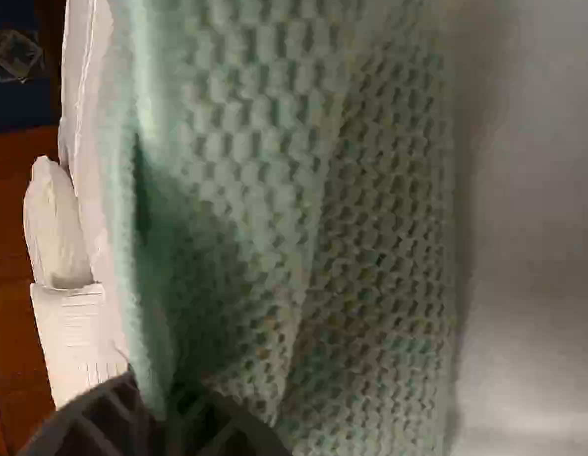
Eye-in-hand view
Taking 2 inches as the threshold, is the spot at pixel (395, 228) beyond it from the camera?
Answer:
Yes.
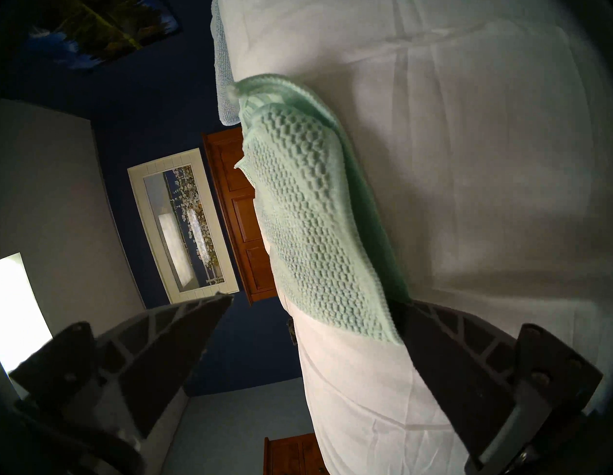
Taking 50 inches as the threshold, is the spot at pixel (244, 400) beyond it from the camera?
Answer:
Yes.
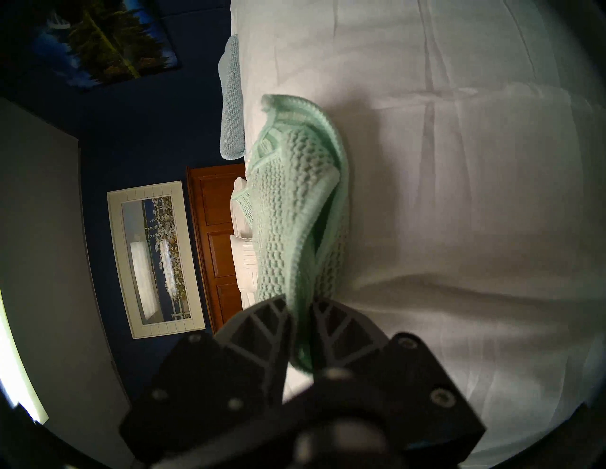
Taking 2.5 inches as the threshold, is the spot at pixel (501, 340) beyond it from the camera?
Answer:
Yes.
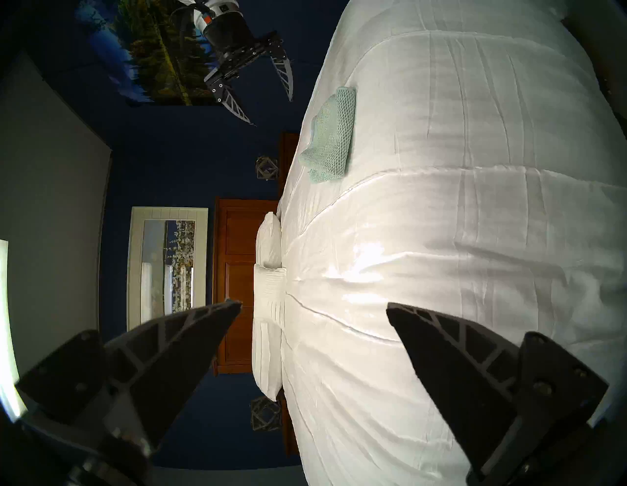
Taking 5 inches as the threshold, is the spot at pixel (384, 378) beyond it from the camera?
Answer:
Yes.
